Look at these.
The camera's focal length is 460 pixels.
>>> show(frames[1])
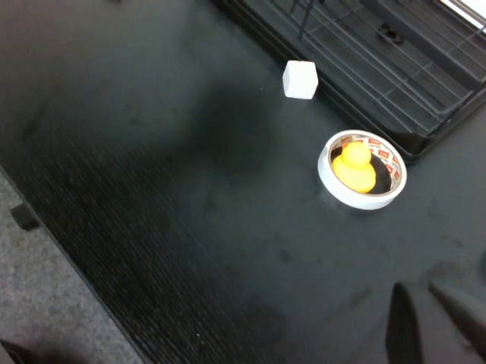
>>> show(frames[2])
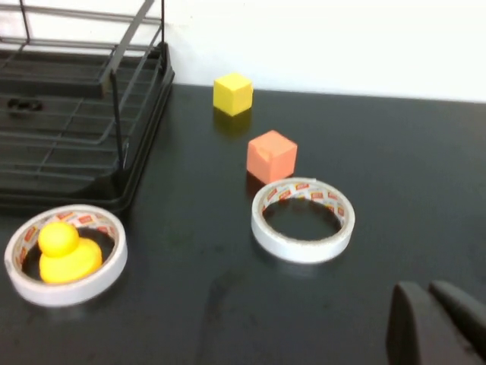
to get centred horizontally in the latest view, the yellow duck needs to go right.
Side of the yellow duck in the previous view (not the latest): right.
